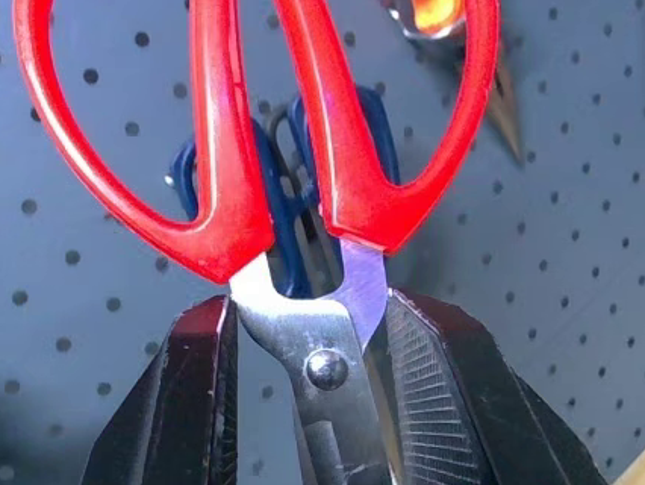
In this image, the depth of the surface at (553, 150) is roughly 32 cm.
Comparing the surface at (9, 181) and the surface at (592, 117), the smaller distance from the camera belongs to the surface at (9, 181).
From the viewpoint of this photo, the surface at (424, 459) is 8 cm away.
The camera sees the surface at (217, 203) at a depth of 9 cm.
The surface at (379, 212) sits 10 cm from the camera.
From where the picture was taken, the surface at (302, 431) is about 9 cm away.
The surface at (553, 150) and the surface at (9, 181) sit about 26 cm from each other.
A string stretched from the surface at (379, 212) to the surface at (424, 459) would measure 4 cm.
